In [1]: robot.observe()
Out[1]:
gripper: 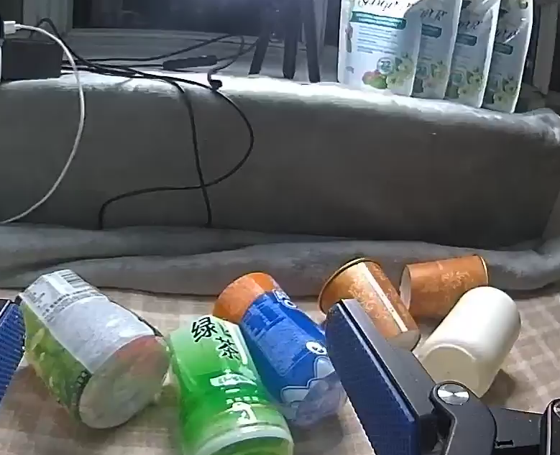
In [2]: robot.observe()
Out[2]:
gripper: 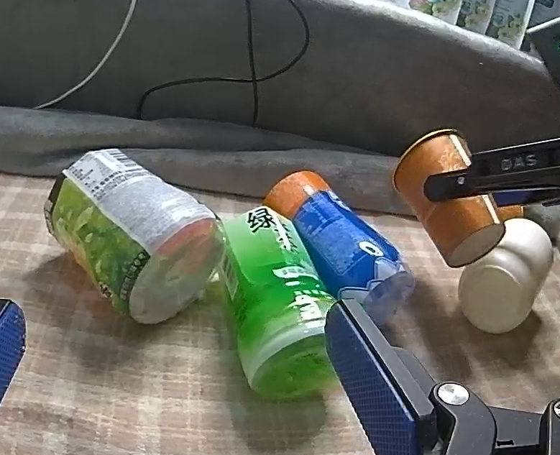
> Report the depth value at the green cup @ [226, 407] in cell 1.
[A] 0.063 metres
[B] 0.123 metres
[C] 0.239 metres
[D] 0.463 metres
[C]
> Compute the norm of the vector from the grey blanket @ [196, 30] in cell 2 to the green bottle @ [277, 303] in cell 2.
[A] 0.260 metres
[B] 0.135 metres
[A]
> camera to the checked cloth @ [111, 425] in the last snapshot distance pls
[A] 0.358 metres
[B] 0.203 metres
[B]
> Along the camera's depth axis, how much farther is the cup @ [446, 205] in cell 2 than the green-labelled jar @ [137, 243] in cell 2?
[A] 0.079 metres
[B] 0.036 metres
[A]
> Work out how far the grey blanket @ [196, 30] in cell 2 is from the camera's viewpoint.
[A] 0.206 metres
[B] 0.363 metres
[B]
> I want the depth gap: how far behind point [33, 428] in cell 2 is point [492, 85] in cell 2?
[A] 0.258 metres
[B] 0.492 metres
[A]
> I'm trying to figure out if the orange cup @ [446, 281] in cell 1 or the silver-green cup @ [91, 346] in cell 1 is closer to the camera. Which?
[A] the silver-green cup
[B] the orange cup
[A]
